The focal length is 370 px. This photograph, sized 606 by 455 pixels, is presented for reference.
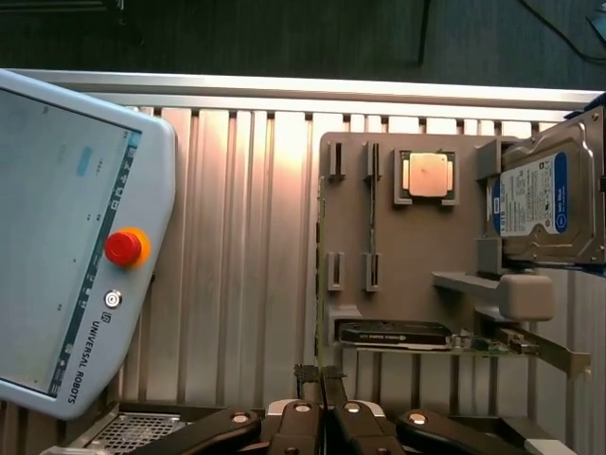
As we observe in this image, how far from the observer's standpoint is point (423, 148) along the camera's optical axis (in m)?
0.381

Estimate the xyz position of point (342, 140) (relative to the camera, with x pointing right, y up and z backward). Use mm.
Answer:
(39, 88, -359)

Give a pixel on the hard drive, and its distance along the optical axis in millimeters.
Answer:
[549, 190], 278 millimeters

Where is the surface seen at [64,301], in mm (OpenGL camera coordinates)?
(-225, -66, -350)

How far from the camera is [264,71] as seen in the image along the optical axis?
1237 millimetres

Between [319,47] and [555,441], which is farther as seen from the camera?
[319,47]

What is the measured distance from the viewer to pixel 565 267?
0.270 meters

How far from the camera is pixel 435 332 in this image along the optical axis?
30.8 centimetres

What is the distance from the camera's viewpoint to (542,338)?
0.944 feet

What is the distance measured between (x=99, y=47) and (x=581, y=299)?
1.460 metres

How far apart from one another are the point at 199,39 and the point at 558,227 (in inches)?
50.40

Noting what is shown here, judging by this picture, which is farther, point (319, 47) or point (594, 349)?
point (319, 47)

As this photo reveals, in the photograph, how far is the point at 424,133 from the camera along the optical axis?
395 millimetres

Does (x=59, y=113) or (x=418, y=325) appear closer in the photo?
(x=418, y=325)

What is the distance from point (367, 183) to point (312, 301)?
0.133m

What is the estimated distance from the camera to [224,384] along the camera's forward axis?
375mm

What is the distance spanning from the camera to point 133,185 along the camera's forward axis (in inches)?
13.67

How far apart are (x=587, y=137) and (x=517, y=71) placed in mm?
1253
